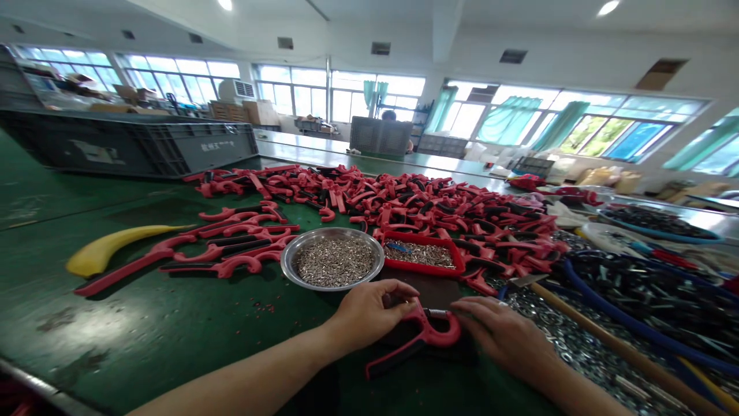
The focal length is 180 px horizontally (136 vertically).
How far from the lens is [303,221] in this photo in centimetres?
51.1

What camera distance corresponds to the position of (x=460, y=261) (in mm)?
376

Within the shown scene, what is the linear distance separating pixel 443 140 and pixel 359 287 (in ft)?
19.43

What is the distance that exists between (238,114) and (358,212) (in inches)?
273.14

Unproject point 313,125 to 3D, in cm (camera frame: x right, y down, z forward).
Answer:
(-191.2, -352.3, 560.3)

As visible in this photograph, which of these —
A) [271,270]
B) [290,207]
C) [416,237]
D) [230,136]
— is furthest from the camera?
[230,136]

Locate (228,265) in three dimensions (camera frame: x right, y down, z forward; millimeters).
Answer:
(-250, 124, 305)

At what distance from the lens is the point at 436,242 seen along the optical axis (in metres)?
0.44

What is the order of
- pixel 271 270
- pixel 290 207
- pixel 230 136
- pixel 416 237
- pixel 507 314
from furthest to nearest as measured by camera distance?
pixel 230 136
pixel 290 207
pixel 416 237
pixel 271 270
pixel 507 314

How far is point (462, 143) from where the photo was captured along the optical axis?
5328 mm

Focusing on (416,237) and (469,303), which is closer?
(469,303)

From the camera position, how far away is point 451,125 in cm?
526.5

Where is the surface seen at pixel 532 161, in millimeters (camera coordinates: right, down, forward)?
(4347, -1805, 4925)

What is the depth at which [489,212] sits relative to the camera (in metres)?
0.63

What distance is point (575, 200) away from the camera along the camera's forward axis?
0.97 m

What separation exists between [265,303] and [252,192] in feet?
1.72

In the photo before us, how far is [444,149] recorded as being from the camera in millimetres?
5200

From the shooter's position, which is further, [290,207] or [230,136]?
[230,136]

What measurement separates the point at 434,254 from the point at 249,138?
4.002ft

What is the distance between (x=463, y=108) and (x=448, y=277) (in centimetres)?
638.7

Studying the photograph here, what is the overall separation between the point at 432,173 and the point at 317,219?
218.59 inches

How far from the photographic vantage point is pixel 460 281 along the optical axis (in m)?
0.37
